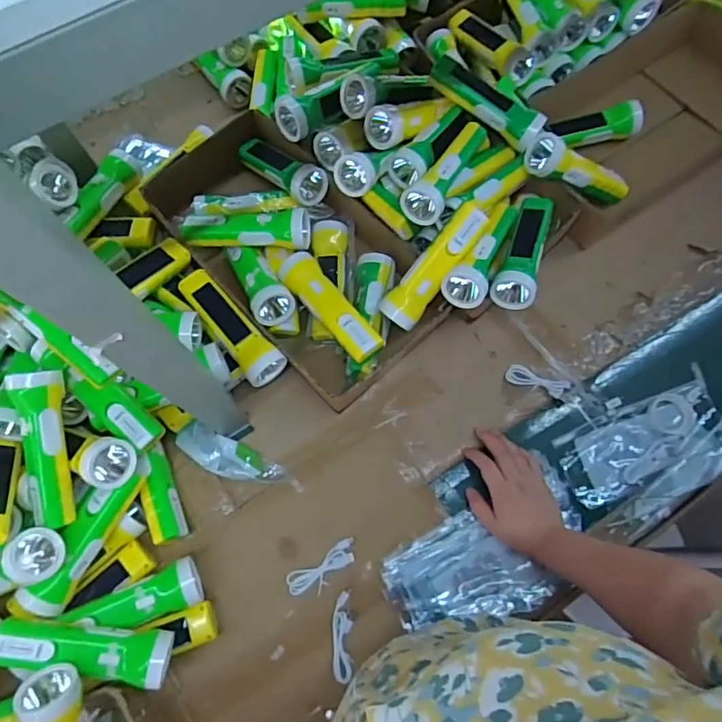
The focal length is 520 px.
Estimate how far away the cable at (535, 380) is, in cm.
72.2
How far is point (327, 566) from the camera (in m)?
0.635
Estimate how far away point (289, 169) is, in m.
0.754
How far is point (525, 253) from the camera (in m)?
0.672
